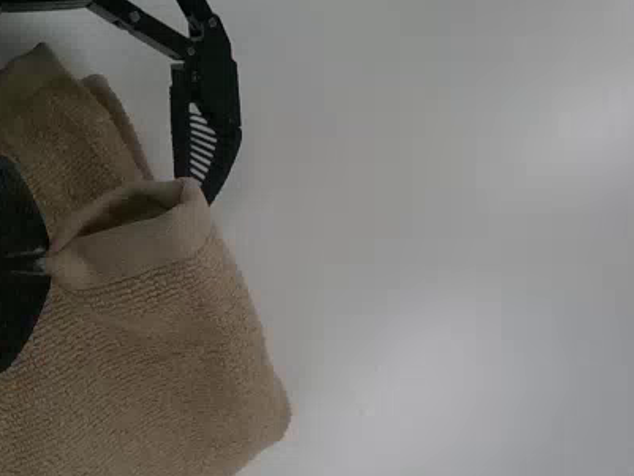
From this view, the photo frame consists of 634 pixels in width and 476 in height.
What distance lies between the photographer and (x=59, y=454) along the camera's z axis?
0.862ft

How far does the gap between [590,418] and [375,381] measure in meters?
0.24

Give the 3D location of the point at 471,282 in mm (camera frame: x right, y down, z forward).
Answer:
(114, 33, 477)

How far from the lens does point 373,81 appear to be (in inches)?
17.50

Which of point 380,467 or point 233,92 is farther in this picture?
point 380,467

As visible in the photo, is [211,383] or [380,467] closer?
[211,383]

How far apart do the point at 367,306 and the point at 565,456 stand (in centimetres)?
23.4

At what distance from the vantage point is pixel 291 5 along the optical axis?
1.338ft

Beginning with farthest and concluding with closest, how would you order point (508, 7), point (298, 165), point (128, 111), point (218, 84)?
point (508, 7)
point (298, 165)
point (128, 111)
point (218, 84)

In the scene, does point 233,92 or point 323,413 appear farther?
point 323,413

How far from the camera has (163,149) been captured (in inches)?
13.37

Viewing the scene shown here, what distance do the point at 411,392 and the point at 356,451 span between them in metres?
0.06

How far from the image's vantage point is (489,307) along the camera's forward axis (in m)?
0.48

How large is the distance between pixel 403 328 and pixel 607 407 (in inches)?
9.70

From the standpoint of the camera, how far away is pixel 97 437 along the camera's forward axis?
0.894 feet

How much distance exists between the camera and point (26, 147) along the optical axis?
268 millimetres

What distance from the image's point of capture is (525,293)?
1.682 feet

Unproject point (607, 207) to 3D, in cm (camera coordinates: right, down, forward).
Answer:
(26.6, -2.7, 60.2)

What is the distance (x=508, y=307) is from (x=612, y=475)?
0.19 m

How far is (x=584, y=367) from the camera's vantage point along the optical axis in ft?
1.79

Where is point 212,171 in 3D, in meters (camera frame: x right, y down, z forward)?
(-0.049, -0.031, 0.288)

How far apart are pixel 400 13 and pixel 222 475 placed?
13.58 inches

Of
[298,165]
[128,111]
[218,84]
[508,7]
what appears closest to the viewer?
[218,84]
